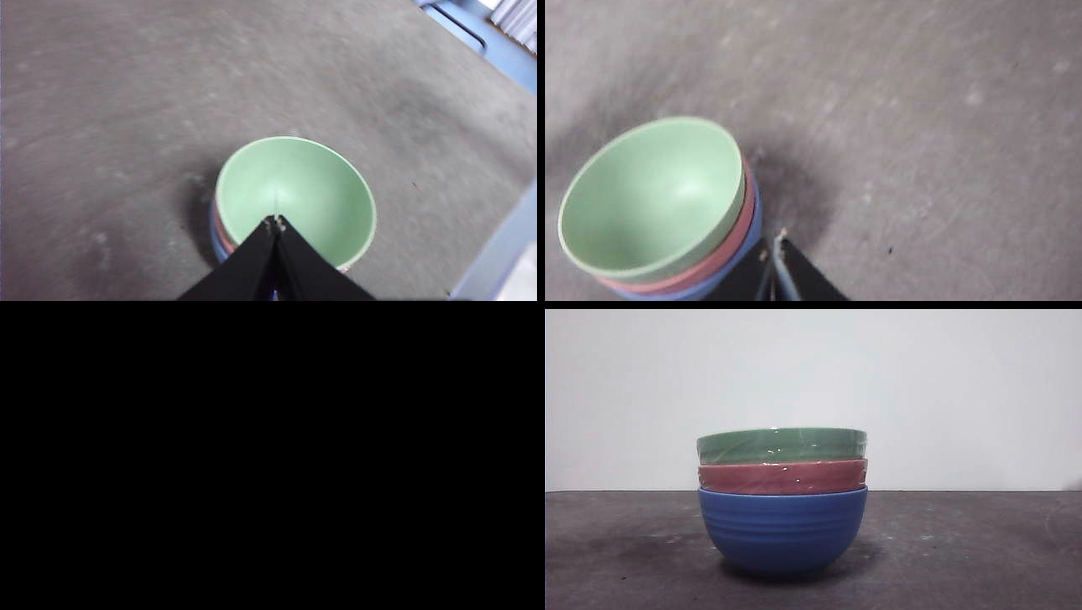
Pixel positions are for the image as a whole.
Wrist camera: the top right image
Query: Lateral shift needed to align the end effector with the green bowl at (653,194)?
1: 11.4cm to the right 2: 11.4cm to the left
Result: 2
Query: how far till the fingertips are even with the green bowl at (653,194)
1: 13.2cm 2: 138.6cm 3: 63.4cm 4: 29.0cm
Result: 4
